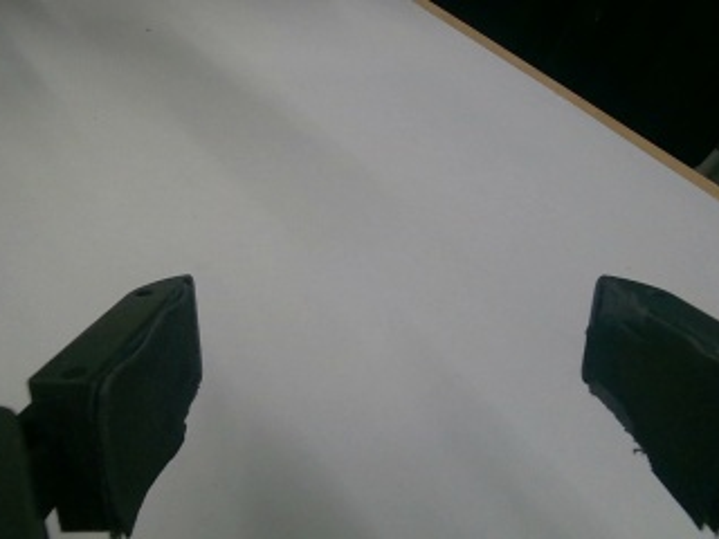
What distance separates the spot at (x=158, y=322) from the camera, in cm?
7.3 cm
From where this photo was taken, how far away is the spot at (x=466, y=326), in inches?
7.5 in
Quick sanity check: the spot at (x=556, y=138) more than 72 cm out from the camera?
no
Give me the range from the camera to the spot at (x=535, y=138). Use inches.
13.3 in
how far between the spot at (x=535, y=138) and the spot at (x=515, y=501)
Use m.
0.261 m
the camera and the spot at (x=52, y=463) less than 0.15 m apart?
yes
